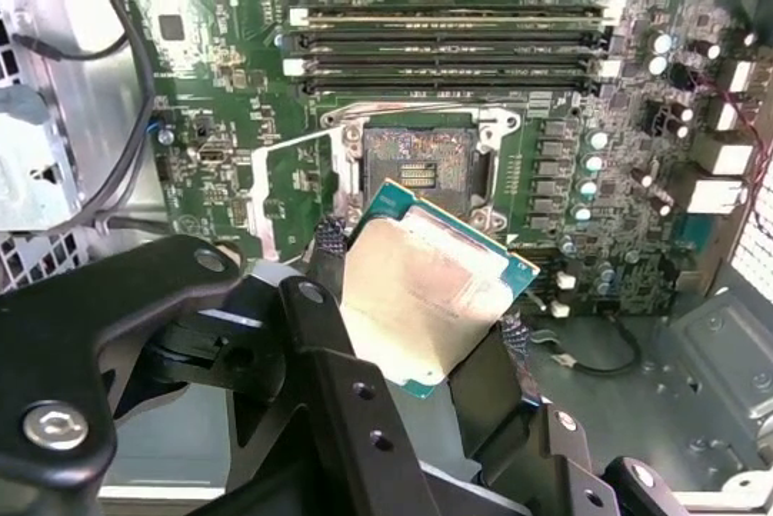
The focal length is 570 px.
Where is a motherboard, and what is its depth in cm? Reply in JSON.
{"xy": [575, 129], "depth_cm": 29.1}
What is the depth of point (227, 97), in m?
0.288
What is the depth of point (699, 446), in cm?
26.0
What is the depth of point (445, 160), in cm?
30.0
